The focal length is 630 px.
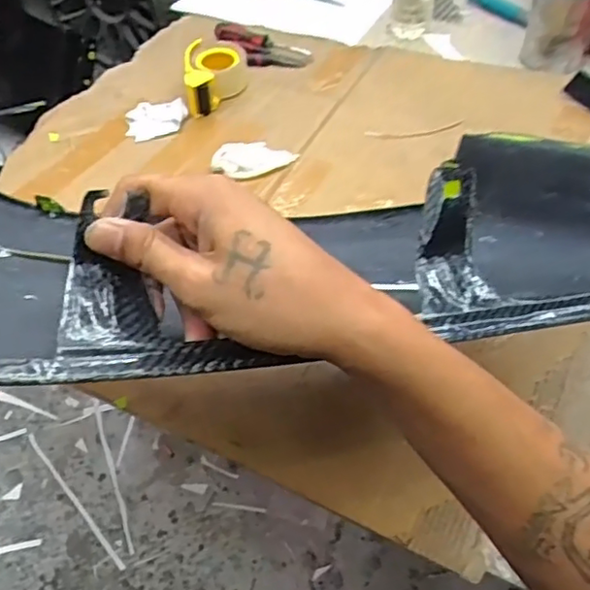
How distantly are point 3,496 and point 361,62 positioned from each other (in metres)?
1.035

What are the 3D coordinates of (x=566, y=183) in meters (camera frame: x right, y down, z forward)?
(0.248, -0.101, 0.589)

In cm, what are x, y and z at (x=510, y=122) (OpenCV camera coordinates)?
(32.2, -25.7, 96.4)

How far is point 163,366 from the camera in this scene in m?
0.290

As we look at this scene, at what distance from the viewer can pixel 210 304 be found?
27.0 centimetres

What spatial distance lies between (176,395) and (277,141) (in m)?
0.475

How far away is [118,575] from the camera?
1057 millimetres

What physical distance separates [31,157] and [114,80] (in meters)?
0.249

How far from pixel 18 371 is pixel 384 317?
6.15 inches

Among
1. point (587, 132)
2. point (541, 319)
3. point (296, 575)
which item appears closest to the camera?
point (541, 319)

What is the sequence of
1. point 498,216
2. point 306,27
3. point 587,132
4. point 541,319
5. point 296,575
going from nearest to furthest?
1. point 541,319
2. point 498,216
3. point 587,132
4. point 296,575
5. point 306,27

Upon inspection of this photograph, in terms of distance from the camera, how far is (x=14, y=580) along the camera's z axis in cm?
105.1

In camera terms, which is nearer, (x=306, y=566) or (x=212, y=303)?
(x=212, y=303)

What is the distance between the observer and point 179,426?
65.2cm

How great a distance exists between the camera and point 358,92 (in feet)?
3.435

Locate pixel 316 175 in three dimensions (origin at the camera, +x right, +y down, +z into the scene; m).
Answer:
(0.031, -0.172, 0.911)

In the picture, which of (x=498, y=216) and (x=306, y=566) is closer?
(x=498, y=216)

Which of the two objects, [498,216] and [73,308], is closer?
[73,308]

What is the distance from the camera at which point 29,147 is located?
0.961m

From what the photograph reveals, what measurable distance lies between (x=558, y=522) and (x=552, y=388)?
0.434m

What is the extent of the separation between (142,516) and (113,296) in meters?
0.940

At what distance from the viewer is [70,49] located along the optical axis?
181.7 centimetres

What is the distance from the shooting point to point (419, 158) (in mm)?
903
